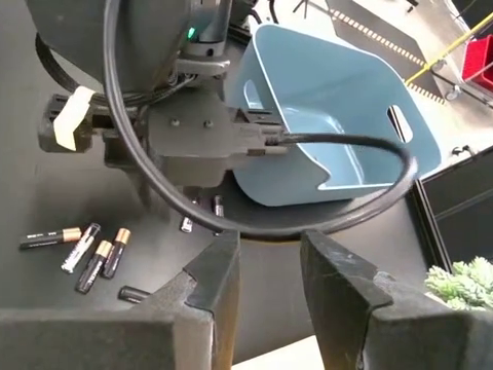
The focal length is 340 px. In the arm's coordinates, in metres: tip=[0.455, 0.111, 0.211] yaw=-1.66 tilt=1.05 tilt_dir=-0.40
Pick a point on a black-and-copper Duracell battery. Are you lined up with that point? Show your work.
Black-and-copper Duracell battery: at (91, 271)
Where the gripper would land, going straight down: (123, 343)
Gap right in the image ~ -0.036 m
Gap up in the image ~ 0.048 m
Image right, in the arm's axes = (cos(yaw), sin(yaw)) = (cos(-1.66), sin(-1.66)) = (-0.089, -0.996)
Image up, in the arm's axes = (-sin(yaw), cos(yaw)) = (0.996, -0.089)
Move = gap right * image right + gap up * image up = -0.036 * (-0.089, -0.996) + 0.048 * (0.996, -0.089) = (0.051, 0.032) m
New position = tip + move = (0.455, 0.111) + (0.051, 0.032) = (0.506, 0.143) m
Distance to move = sqrt(0.051**2 + 0.032**2) = 0.060 m
Lined up (within 0.02 m)? 0.060 >= 0.02, so no
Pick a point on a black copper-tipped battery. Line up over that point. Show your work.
Black copper-tipped battery: at (130, 294)
Where the gripper would land, going straight down: (123, 343)
Gap right in the image ~ -0.002 m
Gap up in the image ~ 0.036 m
Image right, in the arm's axes = (cos(yaw), sin(yaw)) = (cos(-1.66), sin(-1.66)) = (-0.089, -0.996)
Image up, in the arm's axes = (-sin(yaw), cos(yaw)) = (0.996, -0.089)
Move = gap right * image right + gap up * image up = -0.002 * (-0.089, -0.996) + 0.036 * (0.996, -0.089) = (0.036, -0.001) m
New position = tip + move = (0.455, 0.111) + (0.036, -0.001) = (0.491, 0.110) m
Distance to move = sqrt(0.036**2 + (-0.001)**2) = 0.036 m
Already lined up (within 0.02 m)? 0.036 >= 0.02, so no
